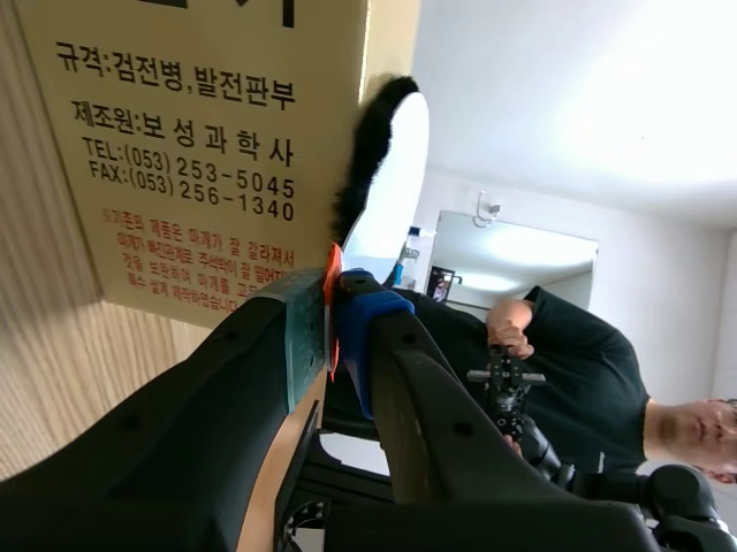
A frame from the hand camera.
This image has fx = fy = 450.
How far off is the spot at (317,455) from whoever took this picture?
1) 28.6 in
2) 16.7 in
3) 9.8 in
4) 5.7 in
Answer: 1
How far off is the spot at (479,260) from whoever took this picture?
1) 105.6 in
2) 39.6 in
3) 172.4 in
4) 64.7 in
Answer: 1
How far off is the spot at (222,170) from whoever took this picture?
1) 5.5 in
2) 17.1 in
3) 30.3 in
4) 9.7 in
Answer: 1
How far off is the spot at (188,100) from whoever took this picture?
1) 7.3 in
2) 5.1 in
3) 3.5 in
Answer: 2
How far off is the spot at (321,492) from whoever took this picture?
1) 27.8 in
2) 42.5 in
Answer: 1
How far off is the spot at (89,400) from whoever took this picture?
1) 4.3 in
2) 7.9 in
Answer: 2
